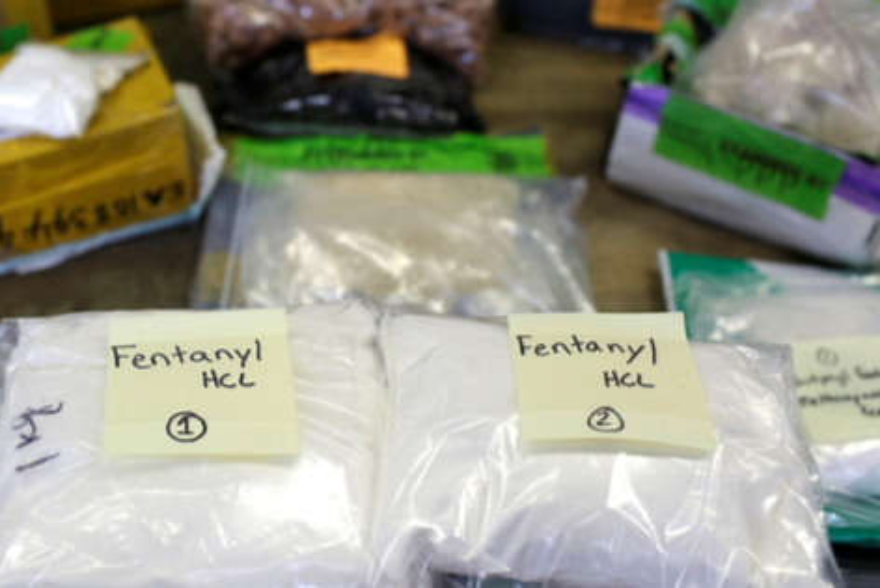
Q: By what amount is the green label on bag seen at (403, 154) deeper than the cardboard box seen at (41, 180) (cm)?
A: 8.9 cm
Q: The point at (433, 264) is how far from the camera (cm)?
A: 54.0 cm
Q: Quick one: the yellow label seen at (608, 381) or the small plastic packet seen at (407, 243), which is farther out from the camera?
A: the small plastic packet
Q: The point at (25, 208) and the point at (291, 66): which one is nearer to the camera?
A: the point at (25, 208)
Q: i need the depth for the point at (342, 329)
(in cm)
A: 40.0 cm
Q: Please estimate how far the small plastic packet seen at (407, 243) lies from the yellow label seen at (608, 381). (in cm)
A: 20.1 cm
Q: Distance, the cardboard box seen at (41, 180) to the green label on bag seen at (403, 154) (cm)?
A: 23.4 cm
